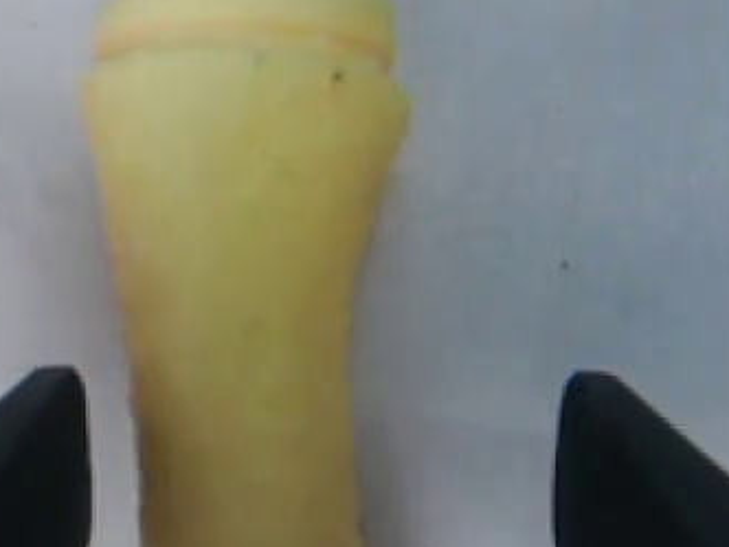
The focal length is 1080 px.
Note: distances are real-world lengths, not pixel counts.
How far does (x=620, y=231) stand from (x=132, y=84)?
72mm

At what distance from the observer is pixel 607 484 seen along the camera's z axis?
0.104 m

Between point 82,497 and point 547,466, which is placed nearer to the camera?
point 82,497

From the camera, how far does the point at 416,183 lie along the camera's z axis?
15.3 centimetres

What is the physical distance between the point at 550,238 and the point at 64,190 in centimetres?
6.9

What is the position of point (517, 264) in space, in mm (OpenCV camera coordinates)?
(21, -1, 152)

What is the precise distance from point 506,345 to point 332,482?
0.116 feet

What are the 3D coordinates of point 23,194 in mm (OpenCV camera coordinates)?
(-48, -11, 151)

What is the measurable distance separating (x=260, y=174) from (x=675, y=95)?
0.068 m

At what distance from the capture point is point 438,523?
0.147m

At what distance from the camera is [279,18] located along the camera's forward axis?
0.121 metres

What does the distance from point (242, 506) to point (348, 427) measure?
17mm

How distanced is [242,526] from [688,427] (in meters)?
0.063

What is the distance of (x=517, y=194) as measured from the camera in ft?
0.504

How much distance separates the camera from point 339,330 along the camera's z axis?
13.0 cm

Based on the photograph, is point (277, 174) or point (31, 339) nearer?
point (277, 174)

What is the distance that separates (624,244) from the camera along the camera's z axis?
153 mm

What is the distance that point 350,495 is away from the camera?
131 millimetres

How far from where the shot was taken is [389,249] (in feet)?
0.497

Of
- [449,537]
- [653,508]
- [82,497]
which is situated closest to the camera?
[653,508]

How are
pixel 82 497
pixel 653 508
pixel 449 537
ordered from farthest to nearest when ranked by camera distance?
pixel 449 537
pixel 82 497
pixel 653 508

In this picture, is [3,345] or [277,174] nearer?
[277,174]

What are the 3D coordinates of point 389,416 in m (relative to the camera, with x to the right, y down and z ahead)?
(0.003, 0.019, 0.148)
